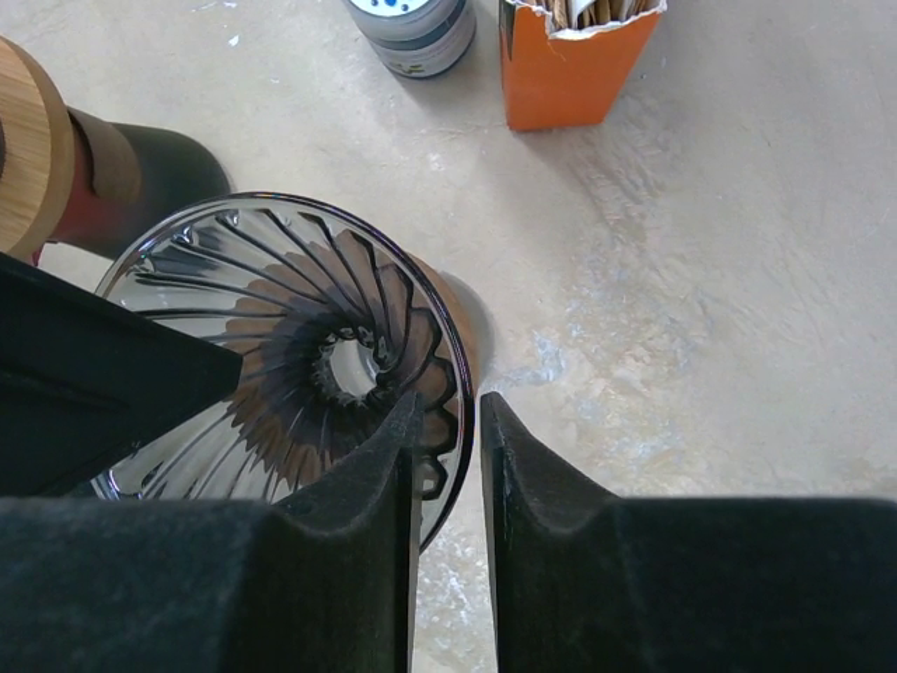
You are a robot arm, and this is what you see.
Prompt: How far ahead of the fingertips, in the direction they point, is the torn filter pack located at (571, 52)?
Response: about 14.2 cm

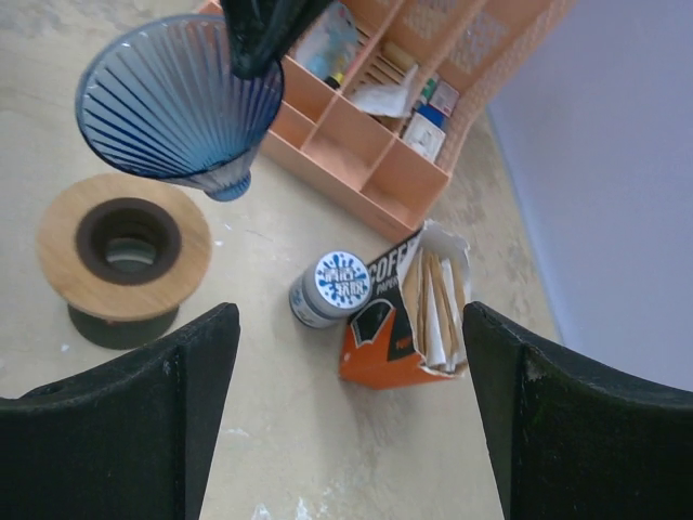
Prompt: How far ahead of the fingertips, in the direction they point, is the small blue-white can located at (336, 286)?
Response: about 16.0 cm

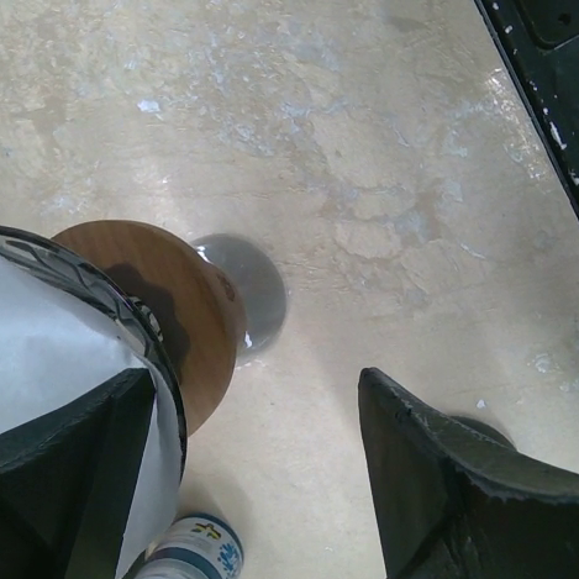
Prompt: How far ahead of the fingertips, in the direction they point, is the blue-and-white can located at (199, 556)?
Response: about 0.9 cm

